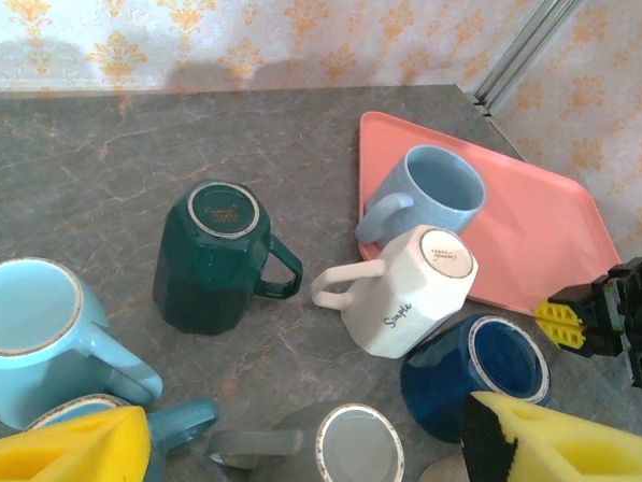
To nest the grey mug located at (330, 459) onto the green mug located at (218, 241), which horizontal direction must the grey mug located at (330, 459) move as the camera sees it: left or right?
left

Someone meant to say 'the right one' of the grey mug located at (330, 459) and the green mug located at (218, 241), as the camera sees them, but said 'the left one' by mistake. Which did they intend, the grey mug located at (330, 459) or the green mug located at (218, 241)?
the grey mug

